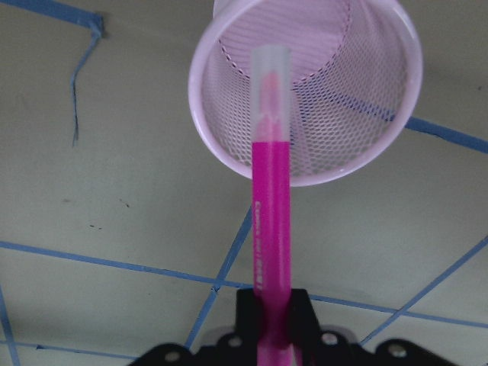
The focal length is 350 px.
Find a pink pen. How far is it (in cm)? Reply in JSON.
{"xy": [270, 65], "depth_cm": 13.8}
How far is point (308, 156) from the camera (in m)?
0.174
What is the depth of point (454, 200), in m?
0.306
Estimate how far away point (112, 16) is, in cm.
20.5
